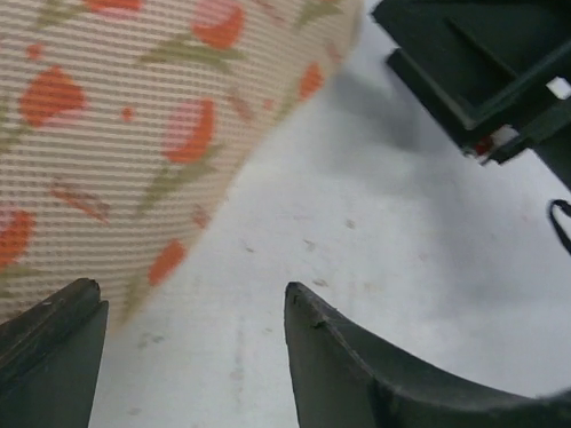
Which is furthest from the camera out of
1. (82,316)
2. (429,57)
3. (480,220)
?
(480,220)

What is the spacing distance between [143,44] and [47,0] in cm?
3.5

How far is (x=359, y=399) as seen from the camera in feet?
0.24

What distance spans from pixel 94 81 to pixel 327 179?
175 mm

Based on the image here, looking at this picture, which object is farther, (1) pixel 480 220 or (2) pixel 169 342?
(1) pixel 480 220

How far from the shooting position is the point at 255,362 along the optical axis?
26.9cm

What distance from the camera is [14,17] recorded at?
0.15 metres

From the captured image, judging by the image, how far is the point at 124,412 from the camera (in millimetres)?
217

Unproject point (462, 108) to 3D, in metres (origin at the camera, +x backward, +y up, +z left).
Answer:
(-0.238, 0.047, -0.078)

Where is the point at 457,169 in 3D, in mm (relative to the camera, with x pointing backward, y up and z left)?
(-406, 33, -130)

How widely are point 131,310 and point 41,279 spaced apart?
3.9 cm

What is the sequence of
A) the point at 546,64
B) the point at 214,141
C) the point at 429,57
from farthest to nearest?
1. the point at 429,57
2. the point at 546,64
3. the point at 214,141

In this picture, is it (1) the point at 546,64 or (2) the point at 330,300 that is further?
(2) the point at 330,300

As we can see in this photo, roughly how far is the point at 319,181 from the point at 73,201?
0.17m

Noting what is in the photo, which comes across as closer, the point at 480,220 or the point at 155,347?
the point at 155,347

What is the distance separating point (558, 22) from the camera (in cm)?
23.5

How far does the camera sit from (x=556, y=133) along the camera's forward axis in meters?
0.26

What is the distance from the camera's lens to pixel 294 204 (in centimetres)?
29.4

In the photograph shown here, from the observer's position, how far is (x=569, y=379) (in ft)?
1.68

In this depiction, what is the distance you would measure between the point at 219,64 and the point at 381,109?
7.07 inches

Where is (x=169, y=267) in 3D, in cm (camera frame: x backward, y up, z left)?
(-19.7, -2.2, 4.7)

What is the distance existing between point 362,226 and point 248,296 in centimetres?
10.0

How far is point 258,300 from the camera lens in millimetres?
272
